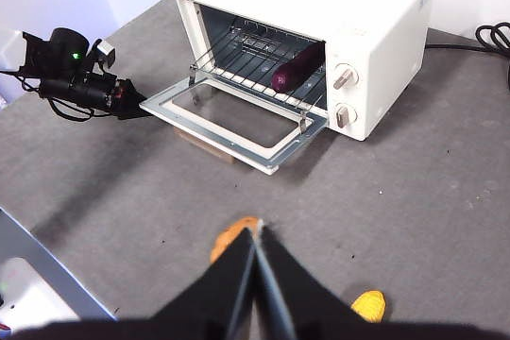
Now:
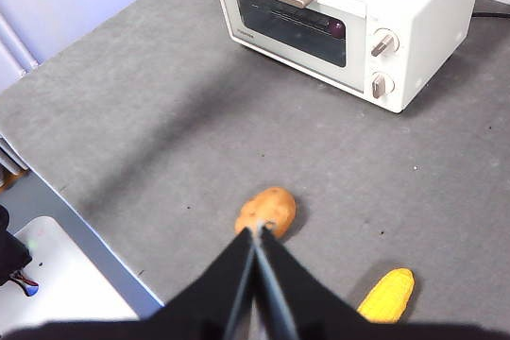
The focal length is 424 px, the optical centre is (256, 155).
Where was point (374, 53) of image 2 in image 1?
[336, 86]
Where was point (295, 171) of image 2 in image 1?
[267, 200]
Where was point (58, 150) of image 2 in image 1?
[28, 189]
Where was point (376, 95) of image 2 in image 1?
[340, 125]
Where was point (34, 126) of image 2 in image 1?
[3, 165]
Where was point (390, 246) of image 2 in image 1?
[361, 269]
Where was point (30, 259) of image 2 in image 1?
[1, 302]
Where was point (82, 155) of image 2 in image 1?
[54, 193]
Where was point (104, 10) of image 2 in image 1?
hidden
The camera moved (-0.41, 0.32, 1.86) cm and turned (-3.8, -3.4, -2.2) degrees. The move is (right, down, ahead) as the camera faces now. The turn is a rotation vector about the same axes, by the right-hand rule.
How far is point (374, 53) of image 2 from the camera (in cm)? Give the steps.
Same point in image 1: (336, 86)
Lens distortion: small
Without the rotation = (336, 86) rotated by (3.8, 3.4, 2.2) degrees = (367, 59)
Disparity in x = 367 - 374 = -7 px, too small to triangulate
Estimated depth ≈ 55.6 cm
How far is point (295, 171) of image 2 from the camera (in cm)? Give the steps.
Same point in image 1: (267, 200)
Lens distortion: small
Without the rotation = (267, 200) rotated by (3.8, 3.4, 2.2) degrees = (291, 173)
Disparity in x = 291 - 295 = -4 px, too small to triangulate
Estimated depth ≈ 64.1 cm
